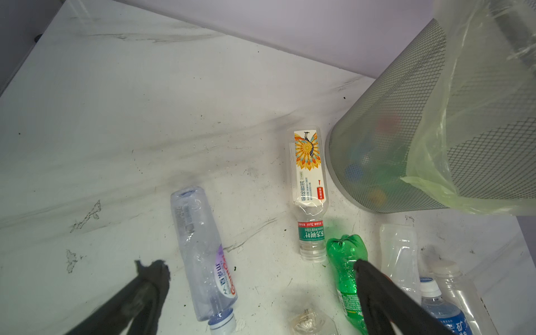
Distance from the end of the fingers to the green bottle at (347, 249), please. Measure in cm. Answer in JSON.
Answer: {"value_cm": 24.2}
